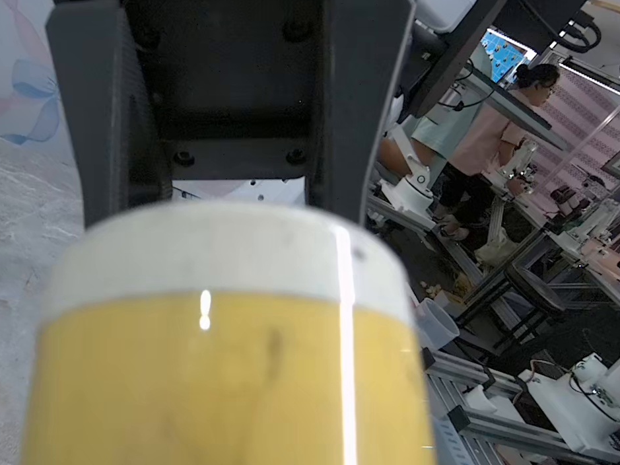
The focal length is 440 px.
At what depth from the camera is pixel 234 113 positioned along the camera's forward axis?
0.435ft

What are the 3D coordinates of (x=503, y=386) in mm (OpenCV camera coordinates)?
(340, 267, 889)

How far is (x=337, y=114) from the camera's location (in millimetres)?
100

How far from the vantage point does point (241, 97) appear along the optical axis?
0.420ft

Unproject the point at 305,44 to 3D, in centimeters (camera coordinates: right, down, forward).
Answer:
(-0.3, -4.5, 11.8)

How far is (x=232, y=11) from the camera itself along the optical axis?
109mm

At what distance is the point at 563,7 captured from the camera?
0.791m

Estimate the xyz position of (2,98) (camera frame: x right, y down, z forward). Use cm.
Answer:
(-42.5, -17.4, 55.0)

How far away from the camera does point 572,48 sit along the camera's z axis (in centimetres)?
83.2

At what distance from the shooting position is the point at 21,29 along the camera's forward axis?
1.695ft

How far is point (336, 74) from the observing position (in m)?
0.102

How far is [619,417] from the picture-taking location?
2.858 feet
